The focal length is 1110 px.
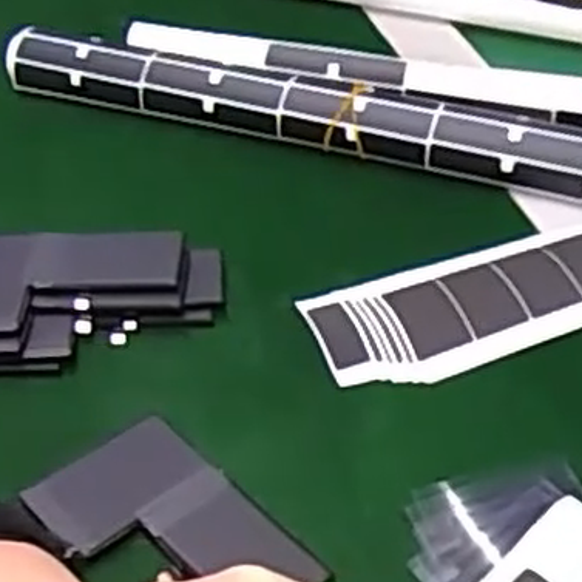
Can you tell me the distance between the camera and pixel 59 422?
0.426 metres

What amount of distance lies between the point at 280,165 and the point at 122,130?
0.085m

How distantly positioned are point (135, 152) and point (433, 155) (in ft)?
0.485

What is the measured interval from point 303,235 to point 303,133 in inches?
2.48

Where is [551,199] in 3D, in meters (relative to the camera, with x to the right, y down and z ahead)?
(0.117, -0.041, 0.498)

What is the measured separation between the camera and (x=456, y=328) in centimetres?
43.3

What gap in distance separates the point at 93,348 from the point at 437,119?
7.31 inches

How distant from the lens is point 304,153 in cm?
53.1

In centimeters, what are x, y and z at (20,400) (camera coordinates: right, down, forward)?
(-10.5, 4.3, 42.8)

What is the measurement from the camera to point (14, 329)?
42.5cm

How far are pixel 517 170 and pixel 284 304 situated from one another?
4.96 inches

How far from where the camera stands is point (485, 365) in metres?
0.428

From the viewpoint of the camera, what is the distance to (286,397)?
42.2cm

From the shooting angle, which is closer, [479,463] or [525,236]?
[479,463]

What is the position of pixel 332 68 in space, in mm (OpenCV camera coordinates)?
(20, -109, 546)

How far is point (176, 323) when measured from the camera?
44.5 centimetres

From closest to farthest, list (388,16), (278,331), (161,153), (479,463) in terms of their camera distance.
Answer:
(479,463), (278,331), (161,153), (388,16)

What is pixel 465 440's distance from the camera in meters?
0.409

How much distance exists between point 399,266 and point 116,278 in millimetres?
116

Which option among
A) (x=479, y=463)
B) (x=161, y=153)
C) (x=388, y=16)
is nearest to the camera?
(x=479, y=463)

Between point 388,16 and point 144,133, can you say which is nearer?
point 144,133

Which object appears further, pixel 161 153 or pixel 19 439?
pixel 161 153

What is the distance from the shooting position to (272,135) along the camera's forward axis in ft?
1.743
